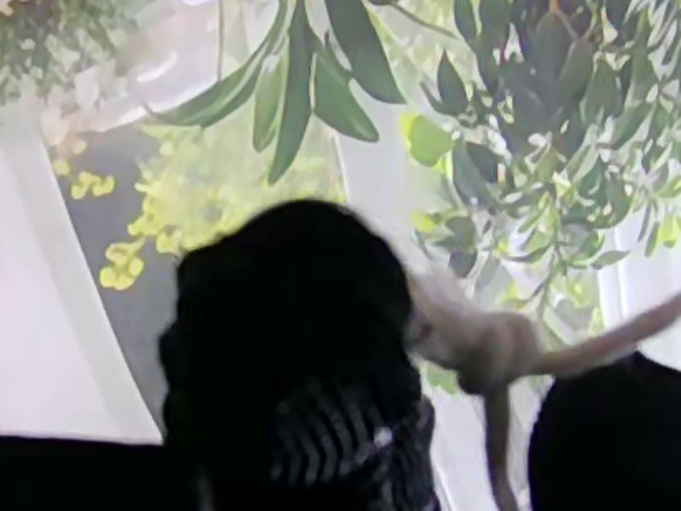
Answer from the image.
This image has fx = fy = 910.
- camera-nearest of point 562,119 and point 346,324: point 346,324
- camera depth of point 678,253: 86 cm
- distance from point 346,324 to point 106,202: 39 cm
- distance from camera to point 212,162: 49 cm
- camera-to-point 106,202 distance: 44 cm
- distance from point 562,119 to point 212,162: 32 cm
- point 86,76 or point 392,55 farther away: point 392,55
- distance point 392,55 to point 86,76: 21 cm
